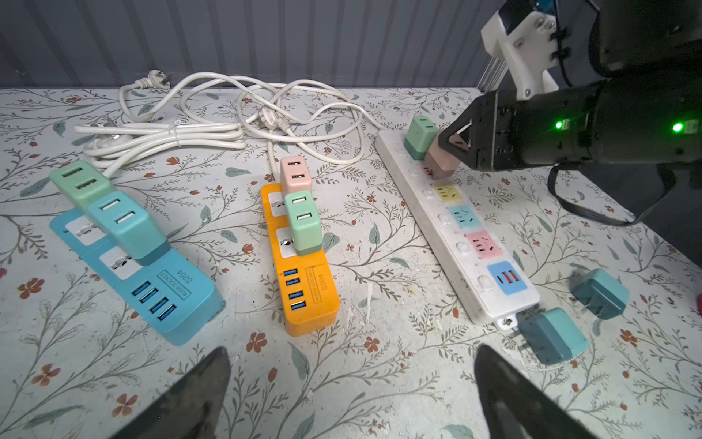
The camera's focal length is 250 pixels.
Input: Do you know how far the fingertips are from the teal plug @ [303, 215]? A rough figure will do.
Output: Approx. 139 millimetres
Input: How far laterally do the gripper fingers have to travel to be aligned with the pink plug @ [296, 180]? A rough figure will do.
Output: Left by 51 millimetres
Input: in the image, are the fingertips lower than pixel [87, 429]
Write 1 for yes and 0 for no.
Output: 0
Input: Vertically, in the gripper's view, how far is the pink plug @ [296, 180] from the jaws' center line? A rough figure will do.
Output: Up by 11 millimetres
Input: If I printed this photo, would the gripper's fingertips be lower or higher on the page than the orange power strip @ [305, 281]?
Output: Lower
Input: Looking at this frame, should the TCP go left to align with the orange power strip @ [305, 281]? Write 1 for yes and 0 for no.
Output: 1
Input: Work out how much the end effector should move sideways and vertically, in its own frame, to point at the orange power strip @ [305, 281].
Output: Left by 40 millimetres / down by 62 millimetres
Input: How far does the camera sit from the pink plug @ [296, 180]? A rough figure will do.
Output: Approx. 241 millimetres
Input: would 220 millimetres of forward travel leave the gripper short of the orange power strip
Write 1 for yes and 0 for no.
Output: 0
